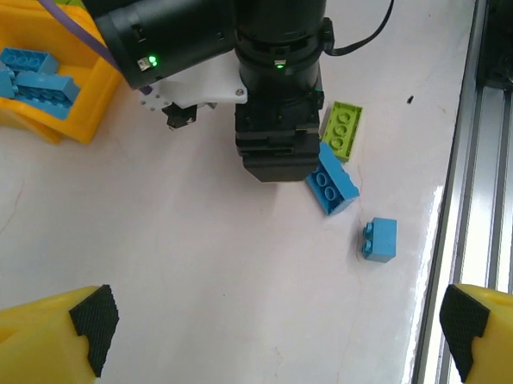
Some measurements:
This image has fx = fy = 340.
Question: Quick check: is the light-blue rectangular plastic lego brick at pixel (334, 189) to the left of the end effector?
Answer: No

Question: When the orange-yellow plastic bin at pixel (23, 26) is moved to the light-blue rectangular plastic lego brick at pixel (334, 189), does it go right or left in the photo?
Answer: Right

Question: Relative to the orange-yellow plastic bin at pixel (23, 26), is the light-blue rectangular plastic lego brick at pixel (334, 189) up or down in the image?
Answer: Down

